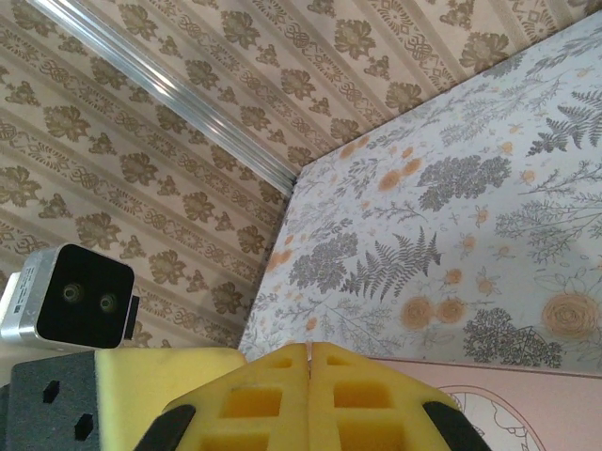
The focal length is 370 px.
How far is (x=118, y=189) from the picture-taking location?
0.660m

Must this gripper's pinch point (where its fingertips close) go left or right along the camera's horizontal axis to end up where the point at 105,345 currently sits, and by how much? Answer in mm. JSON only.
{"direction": "left", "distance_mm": 91}

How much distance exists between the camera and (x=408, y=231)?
1.603 ft

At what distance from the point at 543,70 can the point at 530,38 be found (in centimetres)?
7.7

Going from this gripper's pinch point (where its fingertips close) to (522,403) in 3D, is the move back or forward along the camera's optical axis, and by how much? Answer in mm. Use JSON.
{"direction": "forward", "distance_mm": 122}

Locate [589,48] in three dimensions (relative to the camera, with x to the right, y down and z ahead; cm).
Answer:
(33.6, -20.8, 42.8)

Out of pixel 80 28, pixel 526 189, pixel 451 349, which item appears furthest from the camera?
pixel 80 28

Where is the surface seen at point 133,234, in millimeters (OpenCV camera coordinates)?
(-307, 17, 659)

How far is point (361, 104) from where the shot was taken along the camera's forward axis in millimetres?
679

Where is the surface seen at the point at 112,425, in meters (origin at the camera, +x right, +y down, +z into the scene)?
(-0.045, 0.047, 0.085)

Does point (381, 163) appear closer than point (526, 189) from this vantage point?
No

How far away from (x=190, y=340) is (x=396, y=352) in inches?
16.70

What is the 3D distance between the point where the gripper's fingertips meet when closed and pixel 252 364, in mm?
19

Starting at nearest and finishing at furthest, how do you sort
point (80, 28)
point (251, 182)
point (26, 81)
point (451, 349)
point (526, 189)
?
1. point (451, 349)
2. point (526, 189)
3. point (26, 81)
4. point (80, 28)
5. point (251, 182)

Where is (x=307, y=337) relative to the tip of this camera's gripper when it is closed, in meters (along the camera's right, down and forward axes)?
(0.004, 0.126, 0.432)

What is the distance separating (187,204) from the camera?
742 mm

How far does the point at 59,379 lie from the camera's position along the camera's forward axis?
0.322 ft

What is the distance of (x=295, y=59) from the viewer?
0.640 meters

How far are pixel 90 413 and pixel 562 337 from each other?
335 millimetres

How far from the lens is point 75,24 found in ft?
2.157

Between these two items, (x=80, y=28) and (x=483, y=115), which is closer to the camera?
(x=483, y=115)

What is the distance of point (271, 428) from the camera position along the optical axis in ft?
0.192

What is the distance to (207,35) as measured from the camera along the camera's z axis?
0.646 meters

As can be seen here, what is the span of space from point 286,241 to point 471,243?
1.277ft

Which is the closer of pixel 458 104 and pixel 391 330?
pixel 391 330

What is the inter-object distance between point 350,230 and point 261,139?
1.192 ft

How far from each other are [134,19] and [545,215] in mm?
717
